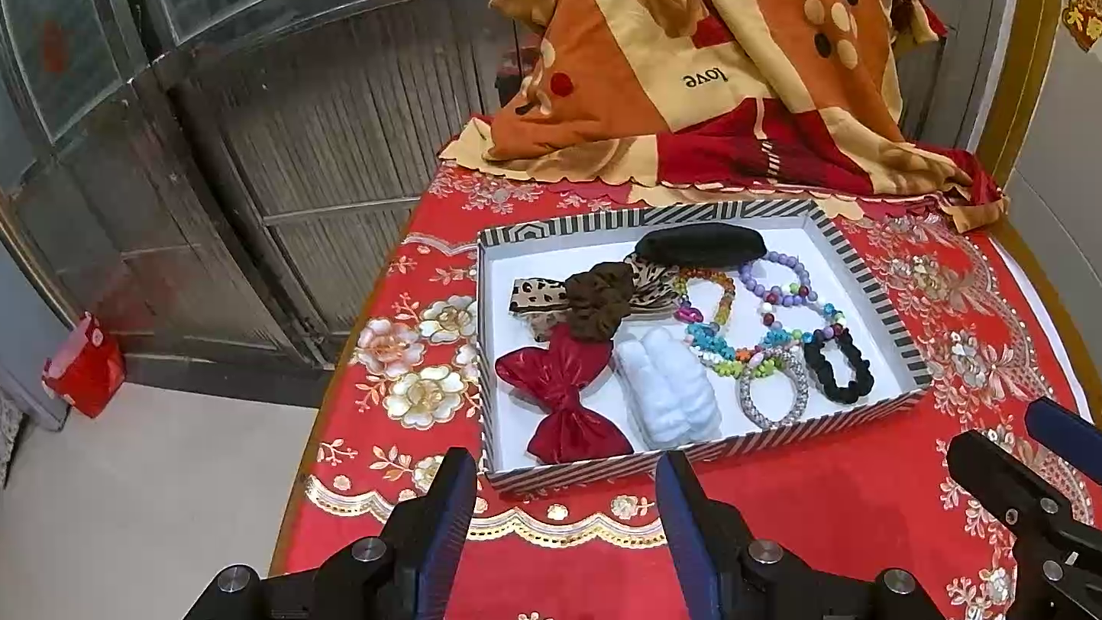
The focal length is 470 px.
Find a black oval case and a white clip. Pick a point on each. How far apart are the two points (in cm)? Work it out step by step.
Black oval case: pixel (700, 246), depth ≈ 37.1 cm
White clip: pixel (673, 396), depth ≈ 28.7 cm
Difference in the image plane ≈ 12.3 cm
Depth difference = 37.1 - 28.7 = 8.4 cm
Straight-line distance = √(difference in the image plane² + depth difference²) = √(12.3² + 8.4²) = 14.9 cm
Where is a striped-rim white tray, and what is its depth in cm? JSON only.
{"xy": [861, 419], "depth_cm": 28.7}
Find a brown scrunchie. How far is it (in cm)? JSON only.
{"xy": [601, 299], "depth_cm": 33.1}
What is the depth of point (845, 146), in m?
0.465
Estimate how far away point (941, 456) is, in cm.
27.2
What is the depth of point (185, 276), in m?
1.034
